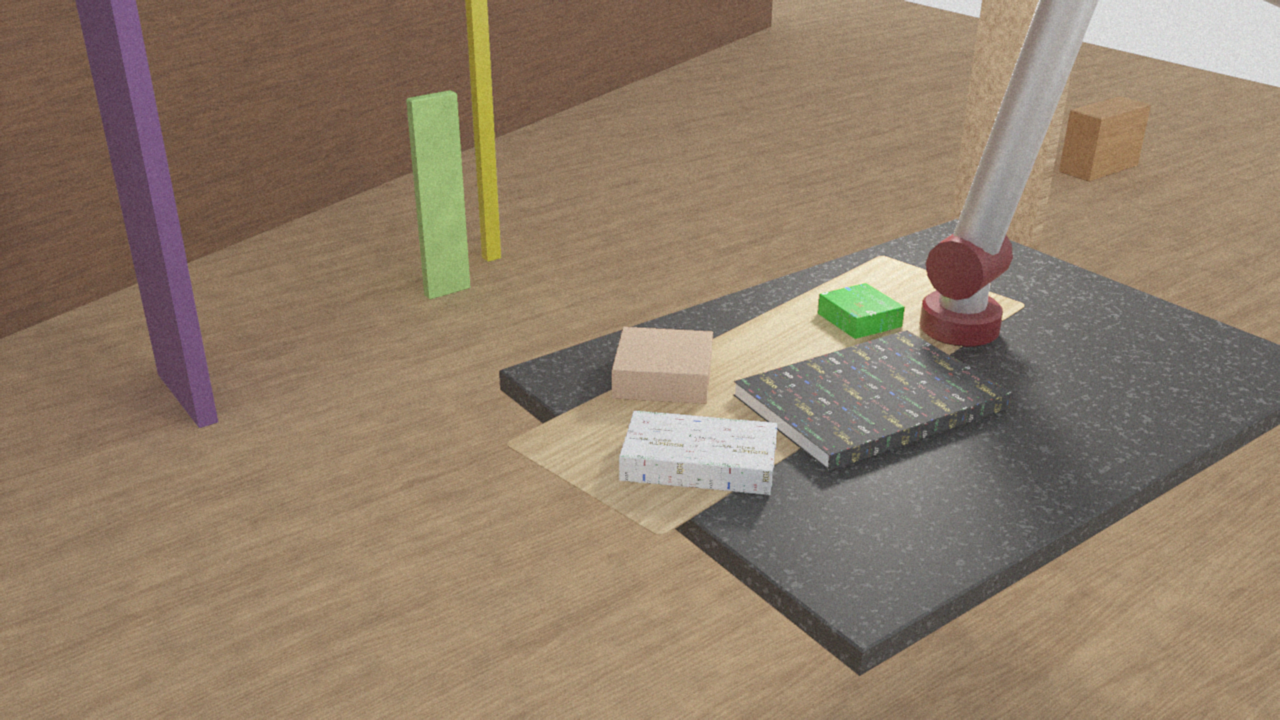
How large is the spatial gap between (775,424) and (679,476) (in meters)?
0.118

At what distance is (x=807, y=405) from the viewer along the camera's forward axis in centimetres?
120.2

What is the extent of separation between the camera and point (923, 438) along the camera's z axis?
1184mm

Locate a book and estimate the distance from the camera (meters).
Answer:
[870, 398], 1.215 meters

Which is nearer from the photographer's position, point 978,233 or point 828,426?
point 828,426

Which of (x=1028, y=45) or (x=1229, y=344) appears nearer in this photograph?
(x=1028, y=45)

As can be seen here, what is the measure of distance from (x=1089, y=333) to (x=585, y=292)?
2019 mm

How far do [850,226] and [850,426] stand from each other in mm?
2637

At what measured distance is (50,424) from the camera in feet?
8.720

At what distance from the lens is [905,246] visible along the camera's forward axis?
1.614 m

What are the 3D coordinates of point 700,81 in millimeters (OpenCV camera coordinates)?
(267, -1230, 5186)

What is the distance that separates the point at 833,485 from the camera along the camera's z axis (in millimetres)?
1111

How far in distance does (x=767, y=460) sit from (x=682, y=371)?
172mm

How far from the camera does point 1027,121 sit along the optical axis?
121.8cm

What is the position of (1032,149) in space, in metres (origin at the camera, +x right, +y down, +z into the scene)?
(0.414, -0.222, 1.239)

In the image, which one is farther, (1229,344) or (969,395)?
(1229,344)

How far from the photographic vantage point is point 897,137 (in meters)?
4.509

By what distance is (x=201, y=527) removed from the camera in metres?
2.325
